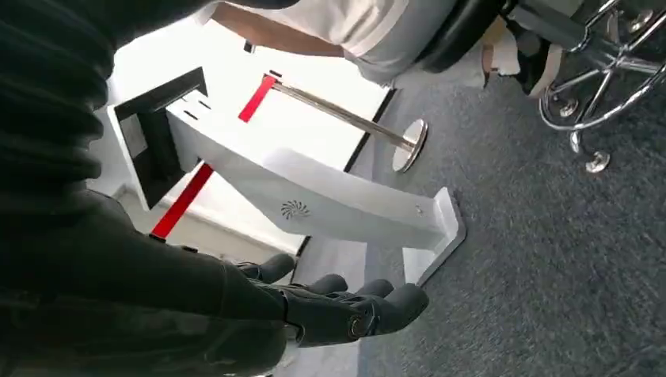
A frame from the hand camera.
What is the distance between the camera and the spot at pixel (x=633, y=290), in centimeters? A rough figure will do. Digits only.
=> 57
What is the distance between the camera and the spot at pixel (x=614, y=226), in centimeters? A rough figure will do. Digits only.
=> 66
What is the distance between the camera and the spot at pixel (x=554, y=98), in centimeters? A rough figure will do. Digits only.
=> 96
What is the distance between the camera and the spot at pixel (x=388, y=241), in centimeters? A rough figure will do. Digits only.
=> 126
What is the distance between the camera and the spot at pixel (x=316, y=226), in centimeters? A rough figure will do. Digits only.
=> 127
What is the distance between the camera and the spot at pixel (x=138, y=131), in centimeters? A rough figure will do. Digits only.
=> 107
